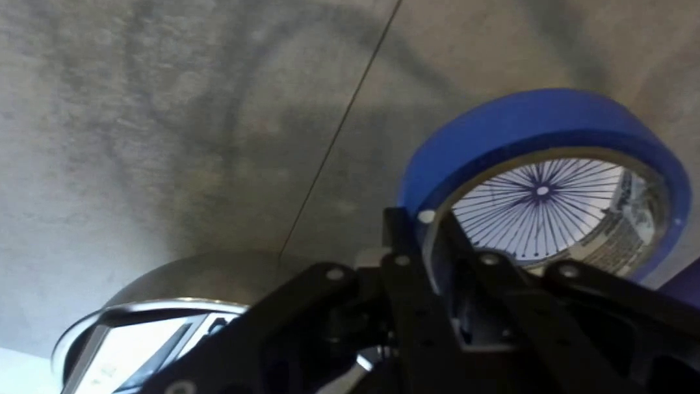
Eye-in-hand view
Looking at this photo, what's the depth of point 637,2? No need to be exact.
195 mm
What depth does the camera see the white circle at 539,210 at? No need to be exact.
259 mm
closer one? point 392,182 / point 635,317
Point 635,317
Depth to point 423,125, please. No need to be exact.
236 mm
